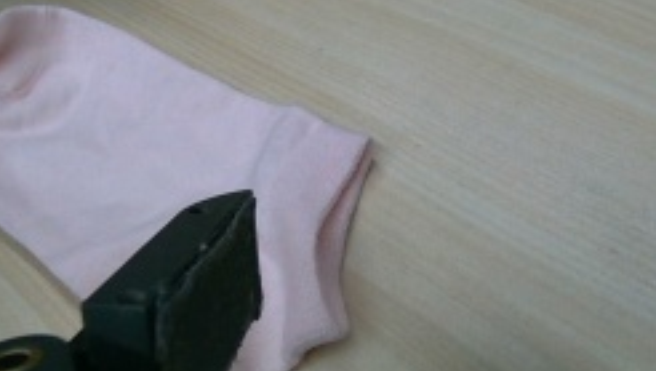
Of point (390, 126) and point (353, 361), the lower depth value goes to point (353, 361).
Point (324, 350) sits 15.3 cm from the camera.
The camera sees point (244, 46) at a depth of 21.6 cm.
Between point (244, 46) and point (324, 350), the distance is 11.6 cm.
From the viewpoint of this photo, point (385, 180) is 17.0 cm away.
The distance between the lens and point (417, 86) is 18.2 cm.
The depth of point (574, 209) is 14.6 cm.
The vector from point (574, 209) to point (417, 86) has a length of 6.4 cm.
